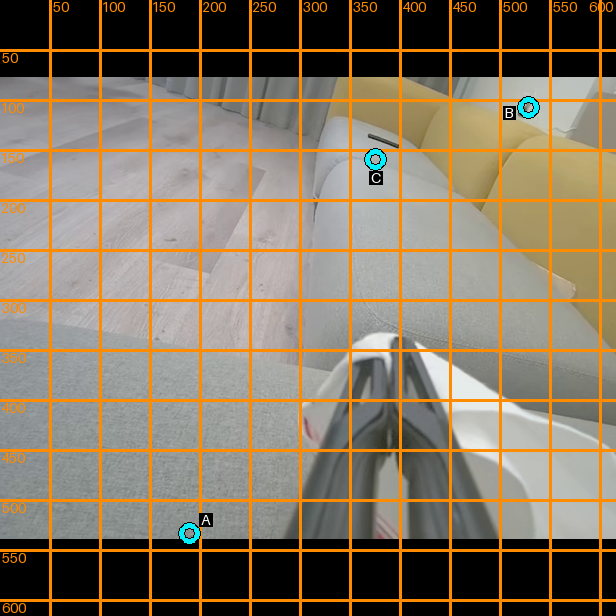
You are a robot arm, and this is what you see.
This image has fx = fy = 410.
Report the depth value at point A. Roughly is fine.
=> 0.24m
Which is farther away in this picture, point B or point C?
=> point B
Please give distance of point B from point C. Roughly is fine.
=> 1.07m
